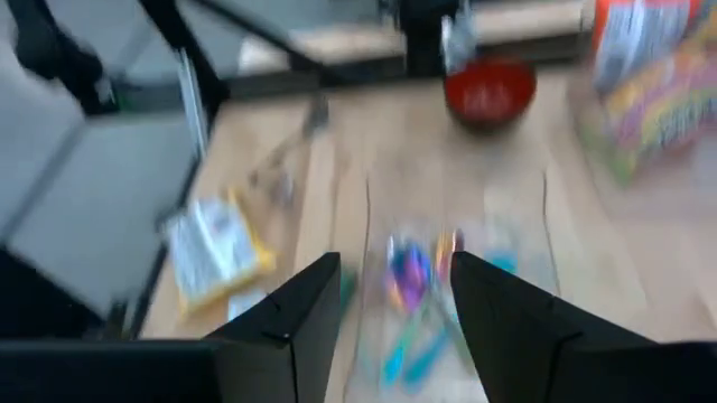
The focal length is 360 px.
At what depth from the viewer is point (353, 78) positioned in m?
0.581

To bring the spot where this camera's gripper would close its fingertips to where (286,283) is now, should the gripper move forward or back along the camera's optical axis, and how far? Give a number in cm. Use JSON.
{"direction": "back", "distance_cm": 2.8}

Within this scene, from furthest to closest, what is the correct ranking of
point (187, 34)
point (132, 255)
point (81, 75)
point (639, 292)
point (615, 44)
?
point (132, 255), point (81, 75), point (187, 34), point (615, 44), point (639, 292)

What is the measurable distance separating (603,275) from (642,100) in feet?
0.672

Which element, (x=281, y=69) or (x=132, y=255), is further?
(x=132, y=255)

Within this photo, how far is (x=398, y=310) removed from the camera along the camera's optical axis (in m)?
0.391

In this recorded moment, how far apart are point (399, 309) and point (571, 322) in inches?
13.45

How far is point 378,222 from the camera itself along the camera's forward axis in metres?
0.456

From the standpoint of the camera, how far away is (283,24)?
2.207 m

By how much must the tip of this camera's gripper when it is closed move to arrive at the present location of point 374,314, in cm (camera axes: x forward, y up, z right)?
(28.5, -10.2, 0.5)

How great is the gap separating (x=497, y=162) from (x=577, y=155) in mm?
97

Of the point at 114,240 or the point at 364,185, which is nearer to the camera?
the point at 364,185

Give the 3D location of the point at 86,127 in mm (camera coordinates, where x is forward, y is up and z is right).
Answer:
(2154, 460, -1642)

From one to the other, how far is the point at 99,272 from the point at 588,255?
5.992ft

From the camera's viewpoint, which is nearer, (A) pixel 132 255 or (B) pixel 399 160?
(B) pixel 399 160

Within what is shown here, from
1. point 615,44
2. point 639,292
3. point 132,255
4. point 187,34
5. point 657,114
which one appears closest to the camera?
point 639,292

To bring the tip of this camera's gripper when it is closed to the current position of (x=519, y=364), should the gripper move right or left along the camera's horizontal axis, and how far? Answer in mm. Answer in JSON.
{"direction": "right", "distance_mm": 20}

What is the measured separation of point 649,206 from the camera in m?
0.400

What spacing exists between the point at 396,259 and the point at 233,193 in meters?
0.242

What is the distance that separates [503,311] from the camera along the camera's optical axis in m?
0.074

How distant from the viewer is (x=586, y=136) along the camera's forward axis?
46.0 centimetres

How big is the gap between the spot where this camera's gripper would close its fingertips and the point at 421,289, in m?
0.289

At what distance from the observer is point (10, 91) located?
2526mm

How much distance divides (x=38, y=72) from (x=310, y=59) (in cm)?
43.9

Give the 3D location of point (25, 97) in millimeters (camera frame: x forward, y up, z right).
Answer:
(2450, 721, -2286)

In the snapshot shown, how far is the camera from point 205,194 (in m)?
0.537

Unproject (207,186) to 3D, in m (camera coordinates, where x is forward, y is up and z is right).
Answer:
(0.545, 0.026, -0.230)
